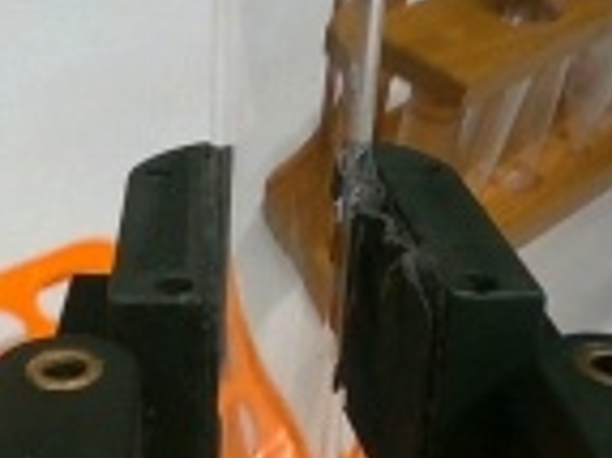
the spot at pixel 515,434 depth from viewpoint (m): 0.077
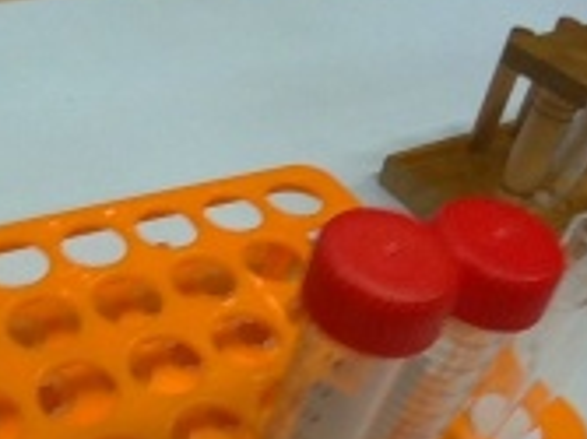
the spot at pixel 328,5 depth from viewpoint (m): 0.490
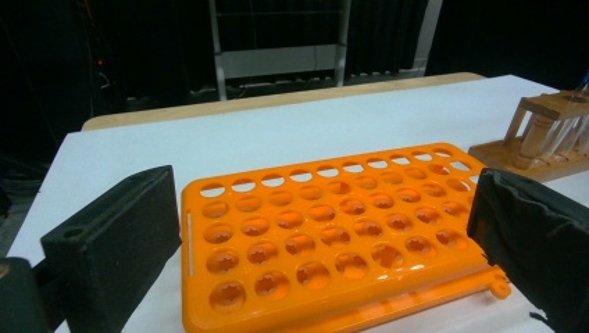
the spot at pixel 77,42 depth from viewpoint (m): 1.129
